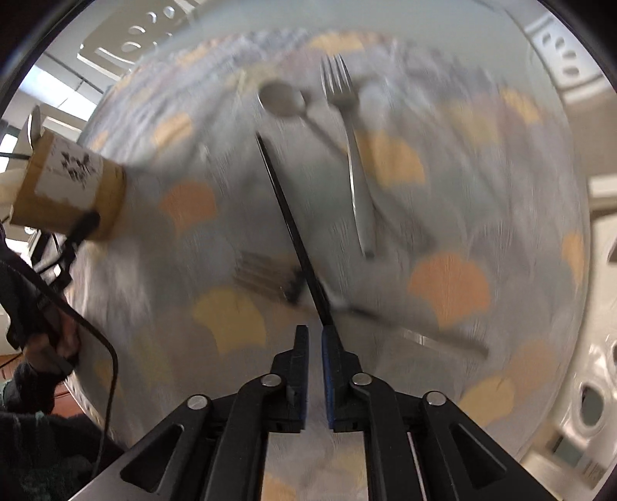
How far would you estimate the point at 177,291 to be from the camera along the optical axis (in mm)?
157

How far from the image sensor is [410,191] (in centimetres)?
13.4

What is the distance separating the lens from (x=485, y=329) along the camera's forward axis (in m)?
0.119

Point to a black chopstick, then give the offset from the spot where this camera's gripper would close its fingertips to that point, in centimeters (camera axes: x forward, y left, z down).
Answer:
(285, 215), offset (1.7, 1.7, -7.3)

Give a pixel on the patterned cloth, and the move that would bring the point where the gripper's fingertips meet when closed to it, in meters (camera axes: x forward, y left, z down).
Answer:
[447,285], offset (-0.003, -0.082, -0.029)

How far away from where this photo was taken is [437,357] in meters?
0.124

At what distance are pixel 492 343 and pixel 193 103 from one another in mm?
324

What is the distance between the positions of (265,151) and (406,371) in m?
0.174

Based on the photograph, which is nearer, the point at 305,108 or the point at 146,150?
the point at 305,108

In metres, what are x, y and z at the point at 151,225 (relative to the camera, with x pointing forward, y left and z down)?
(0.166, 0.134, -0.041)

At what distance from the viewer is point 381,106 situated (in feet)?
0.457

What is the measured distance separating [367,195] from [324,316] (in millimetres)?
78

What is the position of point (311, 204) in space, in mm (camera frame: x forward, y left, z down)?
(144, -1, -43)

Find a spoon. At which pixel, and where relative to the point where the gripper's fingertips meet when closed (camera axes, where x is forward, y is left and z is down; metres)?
(282, 100), offset (0.023, 0.024, -0.175)

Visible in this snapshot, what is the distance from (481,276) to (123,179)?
1.065 feet

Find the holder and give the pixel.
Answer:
[69,192]

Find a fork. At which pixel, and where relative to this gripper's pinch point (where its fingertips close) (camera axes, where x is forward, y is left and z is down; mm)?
(356, 174), offset (11, -29, -100)

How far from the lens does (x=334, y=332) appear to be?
0.117 m

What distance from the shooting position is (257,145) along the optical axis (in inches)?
6.05

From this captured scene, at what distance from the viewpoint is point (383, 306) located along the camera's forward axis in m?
0.133

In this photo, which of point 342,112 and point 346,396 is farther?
point 342,112

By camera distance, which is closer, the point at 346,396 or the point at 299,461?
the point at 346,396
